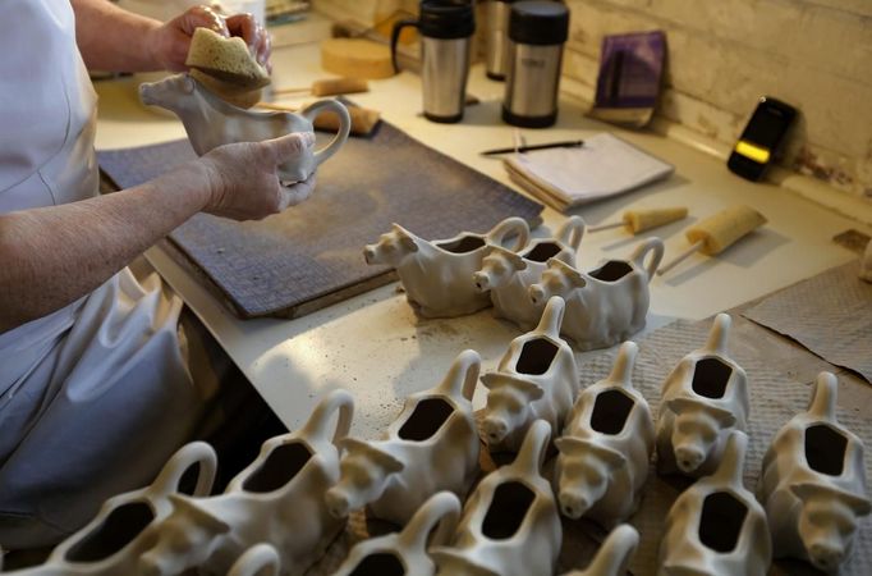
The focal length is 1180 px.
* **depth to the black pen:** 1.33 m.
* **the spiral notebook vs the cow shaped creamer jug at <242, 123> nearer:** The cow shaped creamer jug.
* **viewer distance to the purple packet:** 1.39 m.
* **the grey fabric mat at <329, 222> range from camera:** 1.18 m.
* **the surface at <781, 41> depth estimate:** 1.26 m.
